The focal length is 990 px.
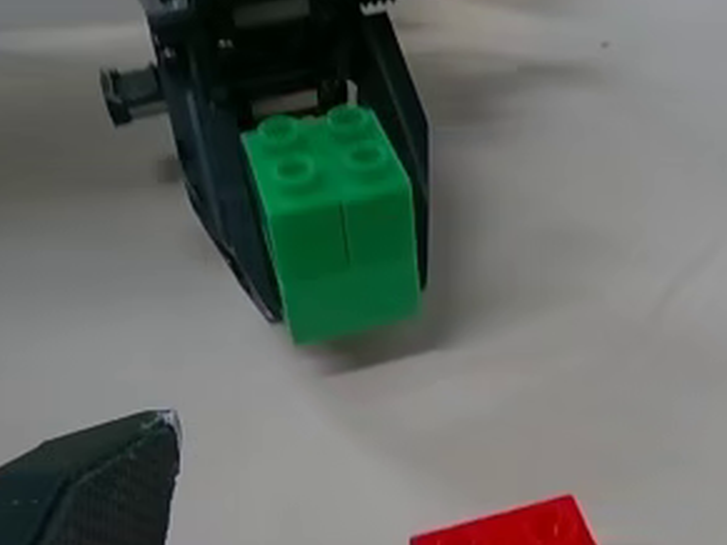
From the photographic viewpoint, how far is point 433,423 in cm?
22.5

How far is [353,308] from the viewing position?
0.221 metres

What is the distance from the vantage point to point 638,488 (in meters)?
0.207

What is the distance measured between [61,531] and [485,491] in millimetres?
151

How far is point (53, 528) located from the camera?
0.233 ft

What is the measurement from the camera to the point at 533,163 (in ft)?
0.945

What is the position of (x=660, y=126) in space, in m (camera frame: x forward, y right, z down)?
(0.298, 0.091, -0.044)

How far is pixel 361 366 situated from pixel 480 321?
0.033 m

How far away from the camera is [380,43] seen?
10.05 inches

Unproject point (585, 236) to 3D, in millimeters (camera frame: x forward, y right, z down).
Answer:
(265, 60, -10)

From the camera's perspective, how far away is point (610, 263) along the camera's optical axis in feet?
0.845

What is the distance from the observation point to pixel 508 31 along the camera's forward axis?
0.337 meters

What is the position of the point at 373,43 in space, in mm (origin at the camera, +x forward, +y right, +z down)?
(255, 3, -58)

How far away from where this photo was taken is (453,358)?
23.9cm

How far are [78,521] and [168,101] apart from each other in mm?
188

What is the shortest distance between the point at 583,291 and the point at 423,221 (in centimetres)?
5.0

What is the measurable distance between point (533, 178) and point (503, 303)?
50 mm

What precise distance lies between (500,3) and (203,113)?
150 millimetres
